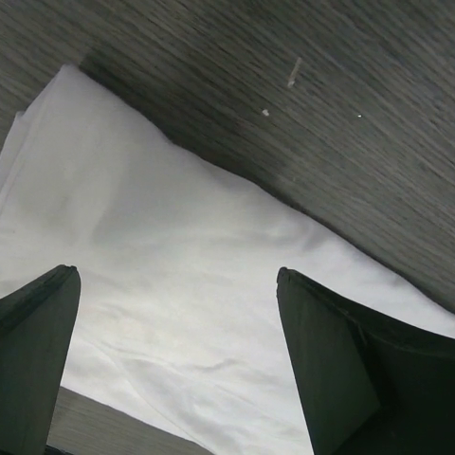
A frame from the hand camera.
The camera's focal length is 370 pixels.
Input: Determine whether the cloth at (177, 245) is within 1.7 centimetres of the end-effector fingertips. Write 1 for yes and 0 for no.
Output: 0
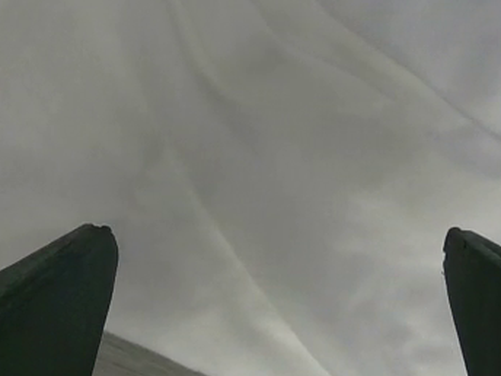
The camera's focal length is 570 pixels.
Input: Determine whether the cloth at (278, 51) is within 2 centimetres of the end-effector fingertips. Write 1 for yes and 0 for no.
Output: 0
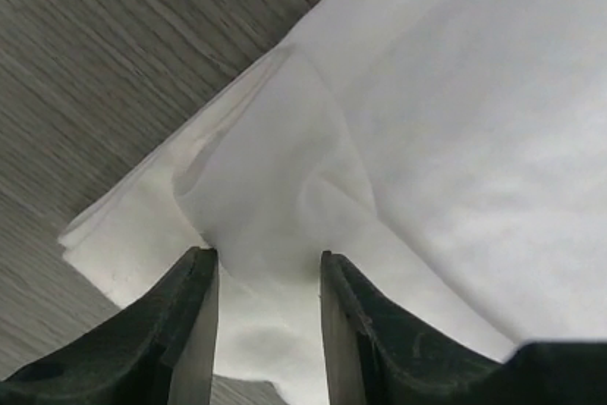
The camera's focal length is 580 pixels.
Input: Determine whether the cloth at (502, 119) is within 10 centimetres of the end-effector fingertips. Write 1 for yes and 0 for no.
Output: 1
